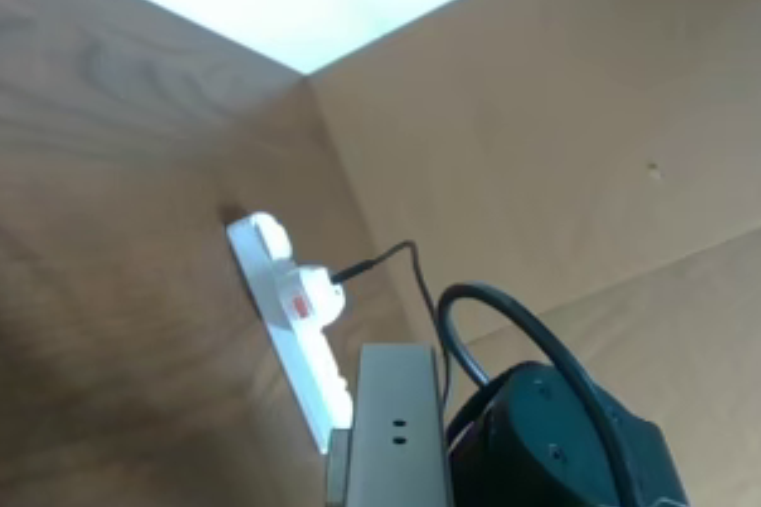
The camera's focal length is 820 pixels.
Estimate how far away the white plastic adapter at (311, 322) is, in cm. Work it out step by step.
Actual size ≈ 6.0 cm
Opposite edges: (273, 339), (340, 310)
Apparent size = √((340 − 273)² + (339 − 310)²) = 73 px
Distance = focal length × actual size / apparent size = 820 × 6.0 / 73 = 67.4 cm
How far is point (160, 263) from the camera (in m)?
0.56
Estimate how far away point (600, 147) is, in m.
1.01
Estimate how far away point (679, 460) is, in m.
1.02
